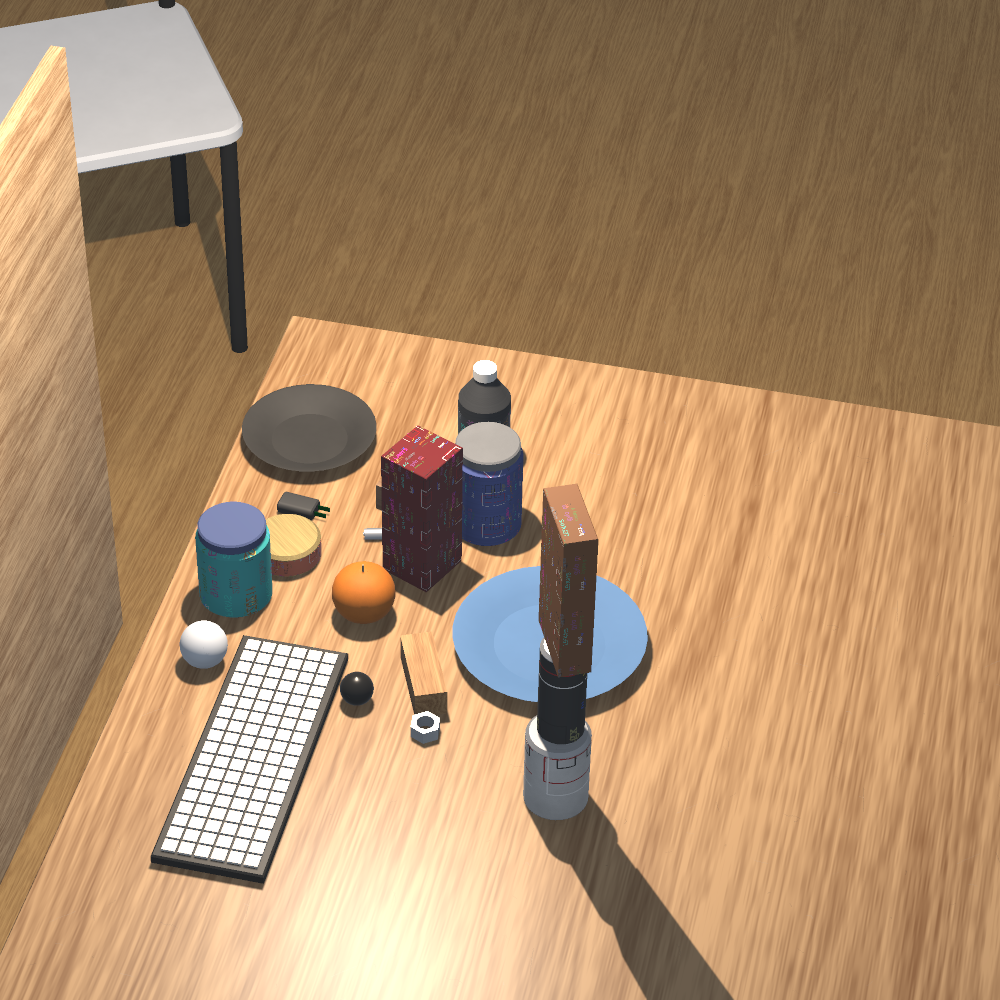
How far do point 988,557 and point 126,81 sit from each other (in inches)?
71.83

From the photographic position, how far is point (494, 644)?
3.416m

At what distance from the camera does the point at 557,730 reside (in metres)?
3.130

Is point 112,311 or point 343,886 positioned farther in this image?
point 112,311

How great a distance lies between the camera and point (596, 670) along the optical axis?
133.22 inches

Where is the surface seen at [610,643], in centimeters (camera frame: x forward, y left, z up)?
(341.8, -13.2, -17.2)

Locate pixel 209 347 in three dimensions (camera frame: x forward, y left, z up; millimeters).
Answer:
(4893, 499, 262)

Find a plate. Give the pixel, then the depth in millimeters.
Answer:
(514, 635), 3428 millimeters

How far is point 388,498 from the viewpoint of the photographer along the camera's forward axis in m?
3.428

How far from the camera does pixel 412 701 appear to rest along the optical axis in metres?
3.335

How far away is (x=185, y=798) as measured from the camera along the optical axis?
3.207 metres

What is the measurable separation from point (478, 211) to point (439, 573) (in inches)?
71.42

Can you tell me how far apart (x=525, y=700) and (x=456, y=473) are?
29.4 centimetres

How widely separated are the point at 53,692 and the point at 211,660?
805mm

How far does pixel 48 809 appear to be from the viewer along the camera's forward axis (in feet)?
13.460

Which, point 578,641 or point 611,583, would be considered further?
point 611,583

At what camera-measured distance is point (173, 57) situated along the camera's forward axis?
4730mm

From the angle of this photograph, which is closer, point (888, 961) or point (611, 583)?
point (888, 961)

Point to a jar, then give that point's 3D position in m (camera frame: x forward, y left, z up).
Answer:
[491,483], at (3.473, 0.010, 0.020)
